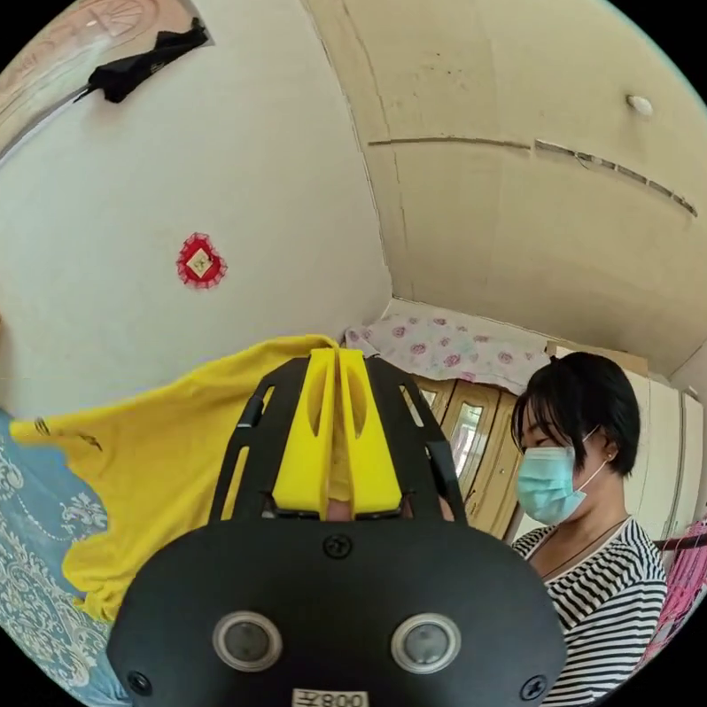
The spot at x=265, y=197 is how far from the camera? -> Roughly 118.5 cm.
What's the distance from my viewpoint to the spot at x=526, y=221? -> It's roughly 149.8 cm from the lens.
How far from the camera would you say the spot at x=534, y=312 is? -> 207.1 cm, roughly.
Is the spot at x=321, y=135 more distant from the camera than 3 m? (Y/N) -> N.
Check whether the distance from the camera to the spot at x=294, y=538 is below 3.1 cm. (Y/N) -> N.
